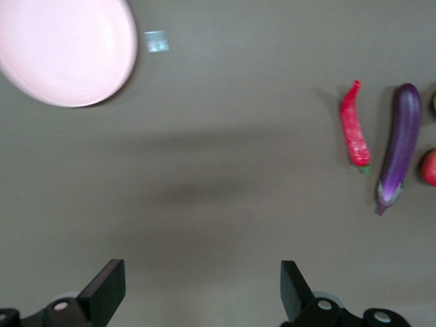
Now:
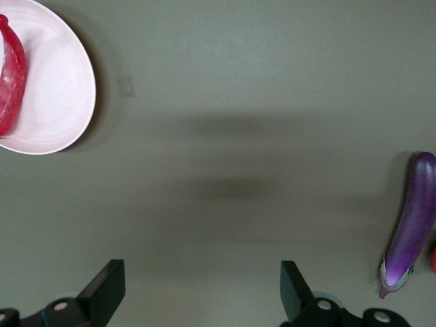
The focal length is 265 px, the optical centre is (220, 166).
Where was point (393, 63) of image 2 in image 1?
[377, 10]
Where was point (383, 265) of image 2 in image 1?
[380, 185]
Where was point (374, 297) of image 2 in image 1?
[373, 216]
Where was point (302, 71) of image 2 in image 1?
[307, 21]
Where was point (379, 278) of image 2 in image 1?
[376, 198]
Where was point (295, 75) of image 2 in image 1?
[301, 24]
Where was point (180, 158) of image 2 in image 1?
[207, 104]
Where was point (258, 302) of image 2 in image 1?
[280, 234]
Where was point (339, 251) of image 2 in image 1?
[344, 177]
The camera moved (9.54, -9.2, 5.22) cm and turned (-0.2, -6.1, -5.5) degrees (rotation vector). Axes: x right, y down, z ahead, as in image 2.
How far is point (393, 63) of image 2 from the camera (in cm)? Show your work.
In image 1: (377, 10)
Lens distortion: small
With the camera's turn undone = (377, 10) rotated by (0.2, 6.1, 5.5) degrees = (434, 15)
Parallax in y = 15 - 63 = -48 px
Pixels from centre = 15 - 166 = -151 px
Depth = (focal length * move down - pixels from centre * move ahead) / parallax = (265 * (-9.2) - (-151) * 5.22) / (-48) = (-2438 - (-788.22)) / (-48) = -1649.78 / (-48) = 34.4 cm
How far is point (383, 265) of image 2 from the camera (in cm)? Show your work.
In image 1: (380, 185)
Lens distortion: small
With the camera's turn undone = (380, 185) rotated by (0.2, 6.1, 5.5) degrees = (418, 203)
Parallax in y = 203 - 265 = -62 px
Pixels from centre = 203 - 166 = 37 px
Depth = (focal length * move down - pixels from centre * move ahead) / parallax = (265 * (-9.2) - 37 * 5.22) / (-62) = (-2438 - 193.14) / (-62) = -2631.14 / (-62) = 42.4 cm
